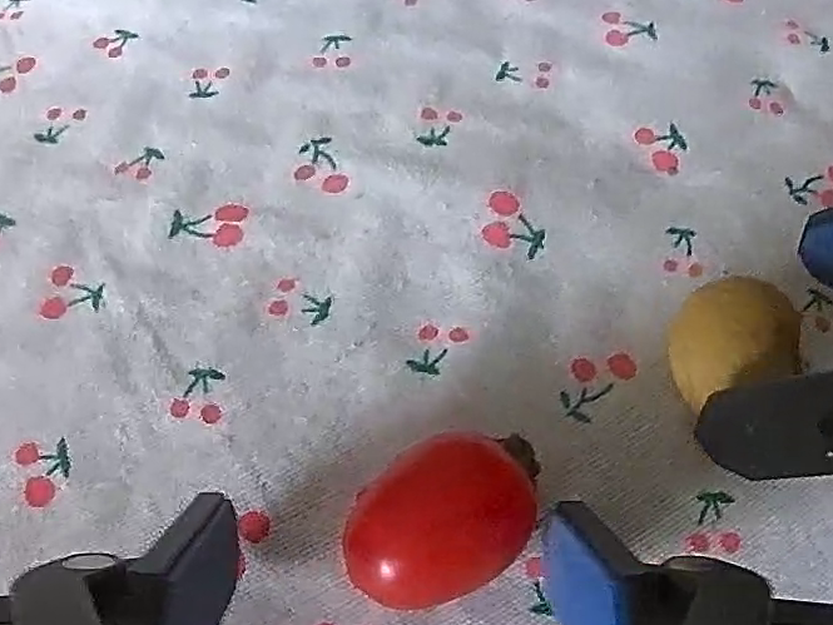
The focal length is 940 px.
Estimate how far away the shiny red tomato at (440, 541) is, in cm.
15.7
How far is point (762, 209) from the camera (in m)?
0.207
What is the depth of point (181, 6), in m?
0.253
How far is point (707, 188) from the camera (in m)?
0.211
